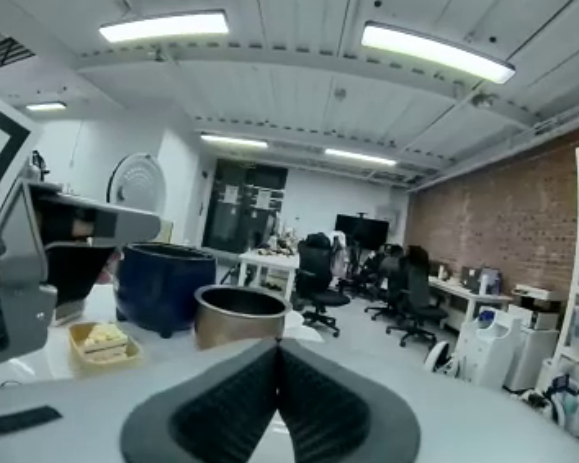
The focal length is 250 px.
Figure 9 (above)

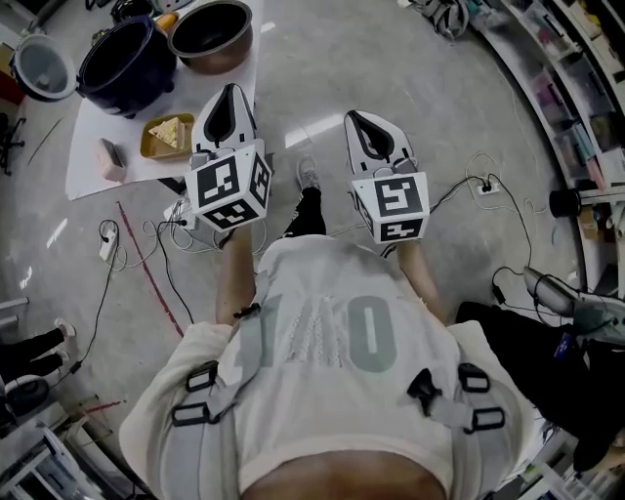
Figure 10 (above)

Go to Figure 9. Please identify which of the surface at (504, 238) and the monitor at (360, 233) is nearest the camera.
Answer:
The surface at (504, 238).
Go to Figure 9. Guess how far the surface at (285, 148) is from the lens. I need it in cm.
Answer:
467 cm.
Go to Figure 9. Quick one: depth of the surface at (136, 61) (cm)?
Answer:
221 cm.
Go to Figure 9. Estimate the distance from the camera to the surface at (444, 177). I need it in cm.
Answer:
394 cm.
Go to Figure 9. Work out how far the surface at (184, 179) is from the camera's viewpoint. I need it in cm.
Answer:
444 cm.
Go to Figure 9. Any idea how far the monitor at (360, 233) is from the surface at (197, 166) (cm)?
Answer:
371 cm.
